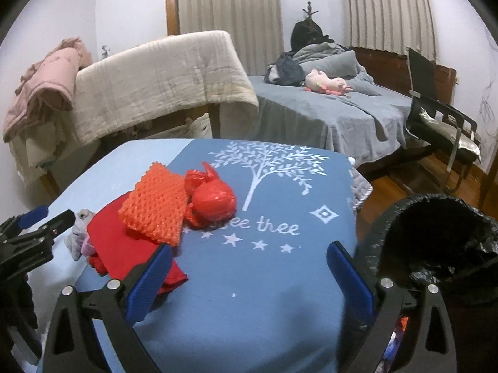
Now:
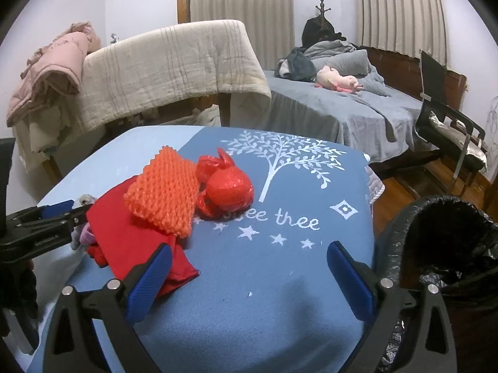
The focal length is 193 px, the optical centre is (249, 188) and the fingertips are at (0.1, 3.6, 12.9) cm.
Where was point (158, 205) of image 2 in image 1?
[149, 218]
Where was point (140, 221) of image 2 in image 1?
[134, 233]
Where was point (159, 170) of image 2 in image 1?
[150, 186]
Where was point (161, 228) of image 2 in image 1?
[153, 238]
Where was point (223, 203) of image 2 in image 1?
[208, 213]
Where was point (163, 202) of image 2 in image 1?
[153, 215]
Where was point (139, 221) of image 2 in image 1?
[133, 233]
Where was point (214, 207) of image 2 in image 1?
[200, 217]
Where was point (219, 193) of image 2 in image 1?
[203, 204]
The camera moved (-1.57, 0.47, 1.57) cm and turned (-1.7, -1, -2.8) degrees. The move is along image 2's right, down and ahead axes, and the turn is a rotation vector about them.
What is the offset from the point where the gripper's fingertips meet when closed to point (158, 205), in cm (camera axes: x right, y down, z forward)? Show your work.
In image 1: (149, 218)
Lens distortion: too large to triangulate
Depth by eye: about 14.3 cm
Right of the camera: about -7.4 cm
Down from the camera: about 1.4 cm
From the fingertips = (right, down, depth) - fingertips = (-7.4, 1.4, 14.3) - (0.1, 3.6, 12.9) = (-7.5, -2.2, 1.4) cm
If I closed now, would that point be between the fingertips? no
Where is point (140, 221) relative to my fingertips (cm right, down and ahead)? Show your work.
In image 1: (134, 233)
Lens distortion: too large to triangulate
Depth by eye: about 14.5 cm
Right of the camera: about -9.4 cm
Down from the camera: about 2.8 cm
From the fingertips = (right, down, depth) - fingertips = (-9.4, 2.8, 14.5) - (0.1, 3.6, 12.9) = (-9.5, -0.8, 1.6) cm
If I closed now, would that point be between the fingertips? no
